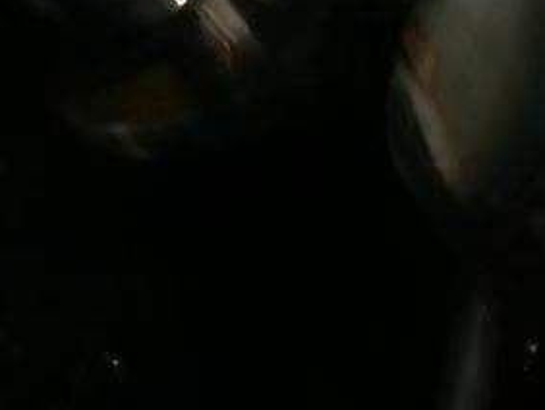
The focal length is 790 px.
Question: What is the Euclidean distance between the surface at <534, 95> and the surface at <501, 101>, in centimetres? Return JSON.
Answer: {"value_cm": 0.5}

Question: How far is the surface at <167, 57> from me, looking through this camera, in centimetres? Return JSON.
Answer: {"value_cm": 18.0}

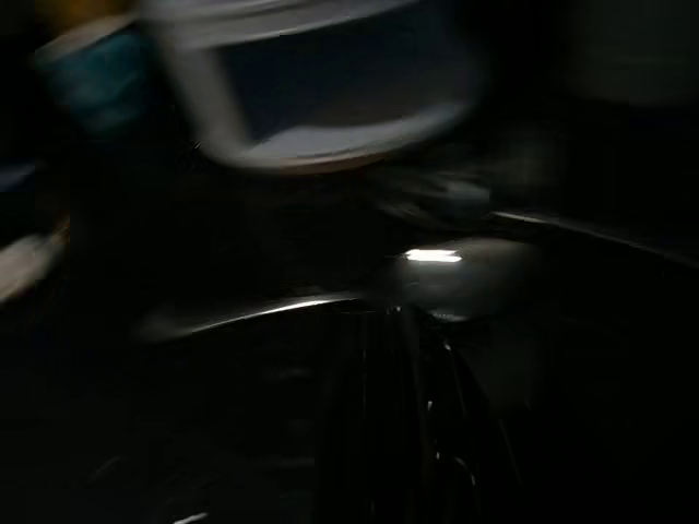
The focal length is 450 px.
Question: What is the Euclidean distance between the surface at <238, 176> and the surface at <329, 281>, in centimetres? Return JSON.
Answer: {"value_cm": 14.3}

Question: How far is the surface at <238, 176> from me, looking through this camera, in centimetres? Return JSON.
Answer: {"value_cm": 33.0}

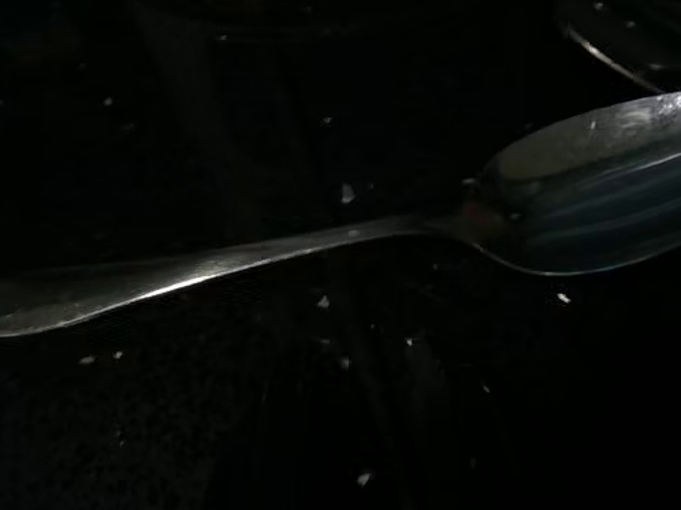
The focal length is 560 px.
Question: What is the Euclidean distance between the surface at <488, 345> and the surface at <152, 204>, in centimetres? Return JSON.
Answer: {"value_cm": 8.6}

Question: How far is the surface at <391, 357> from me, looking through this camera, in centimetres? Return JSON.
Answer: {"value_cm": 10.5}

